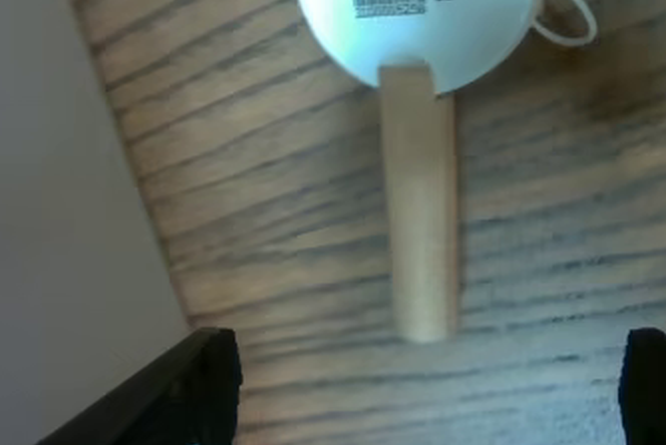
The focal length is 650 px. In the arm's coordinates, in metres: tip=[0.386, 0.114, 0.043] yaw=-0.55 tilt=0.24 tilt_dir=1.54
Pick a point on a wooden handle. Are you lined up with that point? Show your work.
Wooden handle: pixel (417, 112)
Where the gripper would land: (442, 256)
Gap right in the picture ≈ -0.006 m
Gap up in the picture ≈ 0.030 m
Picture right, in the arm's axes = (cos(yaw), sin(yaw)) = (cos(-0.55), sin(-0.55)) = (0.853, -0.523)
Picture up, in the arm's axes = (-sin(yaw), cos(yaw)) = (0.523, 0.853)
Move = gap right · picture right + gap up · picture up = -0.006 · (0.853, -0.523) + 0.030 · (0.523, 0.853) = (0.011, 0.029) m
Target = tip + move = (0.386, 0.114) + (0.011, 0.029) = (0.397, 0.143) m
Distance to move = √(0.011² + 0.029²) = 0.031 m
Lined up (within 0.02 m)? 0.031 ≥ 0.02, so no
